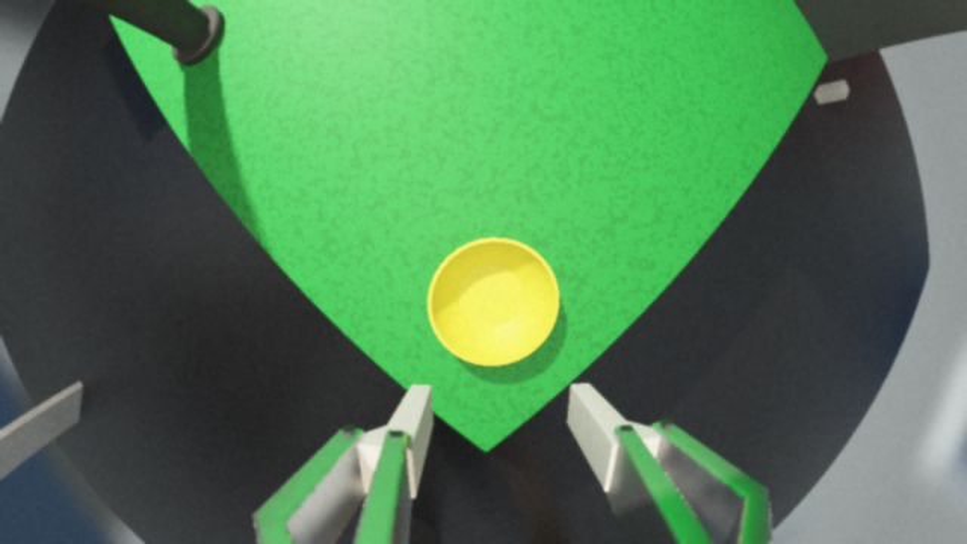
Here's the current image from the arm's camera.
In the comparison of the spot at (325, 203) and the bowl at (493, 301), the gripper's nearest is the bowl.
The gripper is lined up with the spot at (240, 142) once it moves 292 millimeters to the left and 202 millimeters up.
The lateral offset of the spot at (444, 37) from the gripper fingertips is 46 millimeters to the left.
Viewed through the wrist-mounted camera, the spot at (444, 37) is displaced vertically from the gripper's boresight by 311 millimeters up.
